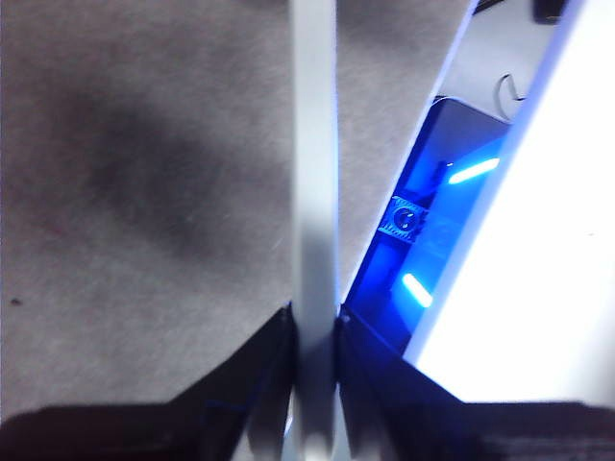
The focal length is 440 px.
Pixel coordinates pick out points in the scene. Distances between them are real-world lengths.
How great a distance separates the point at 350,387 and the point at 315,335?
0.016 m

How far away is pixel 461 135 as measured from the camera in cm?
88.5

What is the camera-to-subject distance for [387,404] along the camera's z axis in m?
0.077

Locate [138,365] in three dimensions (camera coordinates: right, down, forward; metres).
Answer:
(-0.092, 0.070, 0.229)

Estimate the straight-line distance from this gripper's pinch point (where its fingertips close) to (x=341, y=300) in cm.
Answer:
9.8

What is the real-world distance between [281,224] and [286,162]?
0.105ft

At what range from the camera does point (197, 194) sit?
0.224 metres

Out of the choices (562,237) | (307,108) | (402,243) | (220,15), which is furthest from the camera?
(402,243)

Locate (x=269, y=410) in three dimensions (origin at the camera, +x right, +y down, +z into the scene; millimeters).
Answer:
(-9, 37, 91)

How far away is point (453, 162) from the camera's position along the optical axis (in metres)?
0.886

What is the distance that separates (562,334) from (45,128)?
0.296m

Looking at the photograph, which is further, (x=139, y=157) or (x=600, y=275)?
(x=600, y=275)

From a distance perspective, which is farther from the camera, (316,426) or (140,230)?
(140,230)

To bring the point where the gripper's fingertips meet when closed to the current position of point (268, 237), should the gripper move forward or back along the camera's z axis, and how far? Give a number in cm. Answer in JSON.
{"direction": "forward", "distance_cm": 9.5}

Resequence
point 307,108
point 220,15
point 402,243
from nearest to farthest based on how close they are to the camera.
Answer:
point 307,108 < point 220,15 < point 402,243

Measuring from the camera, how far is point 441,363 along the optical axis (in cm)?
24.1

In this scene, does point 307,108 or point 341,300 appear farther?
point 341,300

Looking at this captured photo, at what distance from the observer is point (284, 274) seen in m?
0.229

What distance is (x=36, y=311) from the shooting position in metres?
0.224

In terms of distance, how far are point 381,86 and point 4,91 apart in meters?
0.189

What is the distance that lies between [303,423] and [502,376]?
0.568 ft

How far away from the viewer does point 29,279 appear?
22.3 cm

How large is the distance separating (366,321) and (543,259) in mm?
689

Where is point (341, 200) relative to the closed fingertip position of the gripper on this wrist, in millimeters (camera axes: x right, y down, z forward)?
(14, -43, 95)

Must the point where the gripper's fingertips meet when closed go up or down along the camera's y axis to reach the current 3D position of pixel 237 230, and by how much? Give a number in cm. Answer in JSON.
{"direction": "up", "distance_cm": 2.8}

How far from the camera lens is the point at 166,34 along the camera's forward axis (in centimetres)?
21.8

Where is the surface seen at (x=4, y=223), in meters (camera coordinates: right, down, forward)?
(-0.156, -0.004, 0.220)
